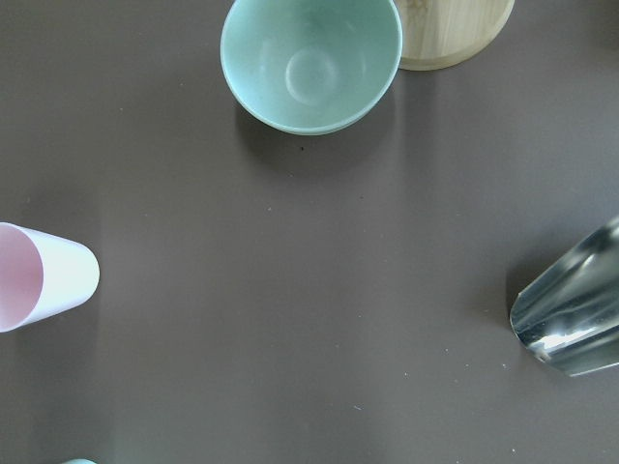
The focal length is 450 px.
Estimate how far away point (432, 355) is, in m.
0.348
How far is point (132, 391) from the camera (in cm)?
37.2
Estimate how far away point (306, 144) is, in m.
0.376
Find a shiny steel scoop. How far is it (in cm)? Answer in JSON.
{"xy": [564, 316], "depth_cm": 32.0}
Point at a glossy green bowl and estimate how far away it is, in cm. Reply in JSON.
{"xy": [308, 65], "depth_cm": 37.8}
